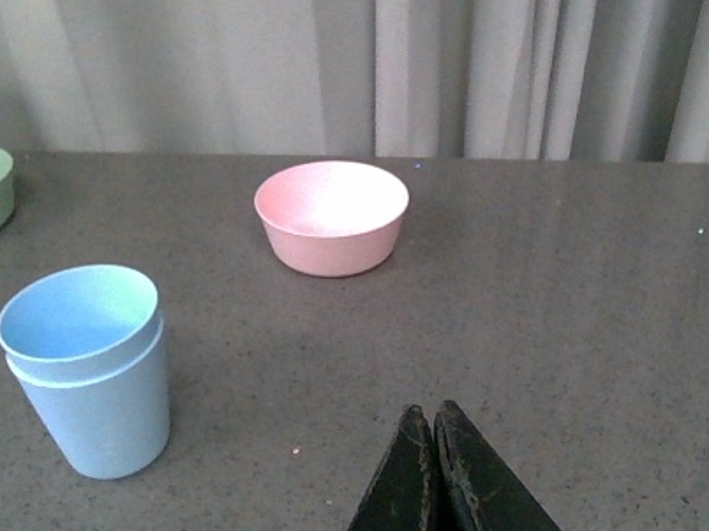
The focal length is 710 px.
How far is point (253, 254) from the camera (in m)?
0.570
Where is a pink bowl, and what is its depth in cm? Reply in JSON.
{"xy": [330, 216], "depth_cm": 60.4}
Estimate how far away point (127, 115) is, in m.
0.722
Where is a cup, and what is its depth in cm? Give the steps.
Position in the image: (80, 334)
Endpoints: (63, 272), (130, 473)
Apparent size = √((130 − 63)² + (473 − 272)²) = 212 px
Physical size ≈ 11.3 cm
Distance from the camera = focal length × physical size / apparent size = 710 × 11.3 / 212 = 37.8 cm
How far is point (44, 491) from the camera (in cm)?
37.3
